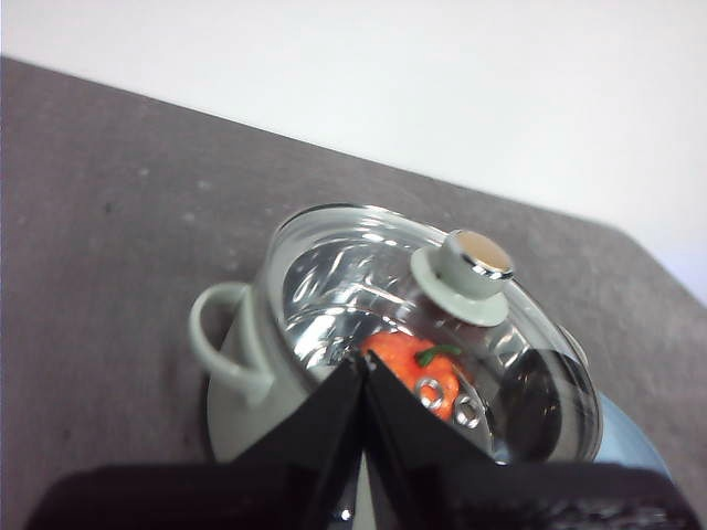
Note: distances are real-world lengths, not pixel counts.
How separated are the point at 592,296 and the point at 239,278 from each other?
1.871 feet

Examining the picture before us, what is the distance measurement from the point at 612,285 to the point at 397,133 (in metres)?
0.448

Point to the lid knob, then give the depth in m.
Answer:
[470, 271], 0.288 m

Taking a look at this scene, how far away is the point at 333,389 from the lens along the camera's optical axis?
106 mm

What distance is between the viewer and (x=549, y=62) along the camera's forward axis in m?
0.808

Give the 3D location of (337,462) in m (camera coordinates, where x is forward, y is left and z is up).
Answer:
(0.090, 0.004, -0.035)

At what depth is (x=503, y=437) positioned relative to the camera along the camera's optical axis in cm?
38.3

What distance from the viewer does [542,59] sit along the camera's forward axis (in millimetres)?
801

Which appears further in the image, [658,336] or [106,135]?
[658,336]

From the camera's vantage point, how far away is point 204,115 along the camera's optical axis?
0.724 m

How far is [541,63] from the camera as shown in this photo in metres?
0.806

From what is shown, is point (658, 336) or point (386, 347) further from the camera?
point (658, 336)

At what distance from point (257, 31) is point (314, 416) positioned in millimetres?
682

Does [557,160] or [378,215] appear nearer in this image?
[378,215]

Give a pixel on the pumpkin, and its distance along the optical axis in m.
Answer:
(400, 356), 0.362 m

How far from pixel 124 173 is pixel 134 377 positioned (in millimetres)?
271

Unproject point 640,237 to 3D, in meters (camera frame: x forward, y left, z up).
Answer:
(1.168, -0.644, 0.064)

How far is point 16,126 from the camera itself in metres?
0.529

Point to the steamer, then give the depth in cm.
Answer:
(238, 366), 26.0 cm

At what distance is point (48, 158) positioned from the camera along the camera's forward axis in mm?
512
